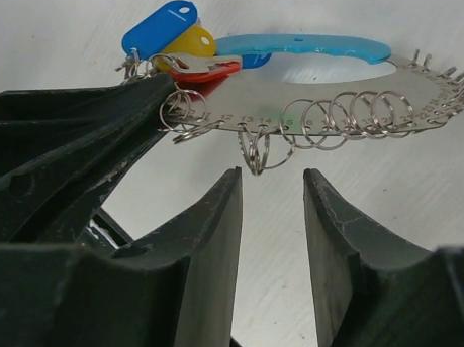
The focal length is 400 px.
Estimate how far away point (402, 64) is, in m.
0.260
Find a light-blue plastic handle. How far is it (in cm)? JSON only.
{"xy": [369, 49], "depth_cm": 25.2}
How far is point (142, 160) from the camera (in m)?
0.333
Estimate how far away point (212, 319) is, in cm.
7.7
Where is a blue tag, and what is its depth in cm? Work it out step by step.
Location: (173, 18)
Edge pixels: (128, 54), (193, 4)
Size in the image = √((193 − 128)² + (54 − 4)²) = 82 px
Actual size ≈ 4.5 cm
Depth = focal length × actual size / size in the image = 400 × 4.5 / 82 = 22.0 cm
